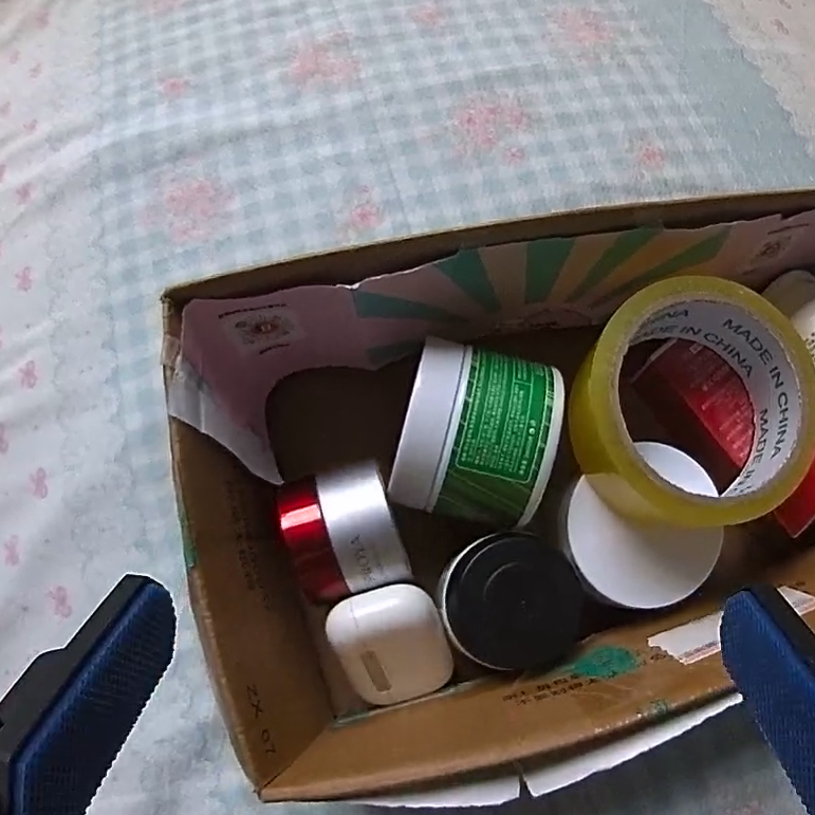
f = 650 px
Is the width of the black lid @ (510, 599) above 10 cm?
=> No
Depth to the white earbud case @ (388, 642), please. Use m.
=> Estimated at 0.233 m.
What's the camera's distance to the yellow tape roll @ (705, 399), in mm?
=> Estimated at 265 mm.
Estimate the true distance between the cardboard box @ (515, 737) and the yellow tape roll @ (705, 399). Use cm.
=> It's about 16.1 cm.
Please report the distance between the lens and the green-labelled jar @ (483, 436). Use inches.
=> Close to 9.1 in.
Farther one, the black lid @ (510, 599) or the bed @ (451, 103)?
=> That's the bed.
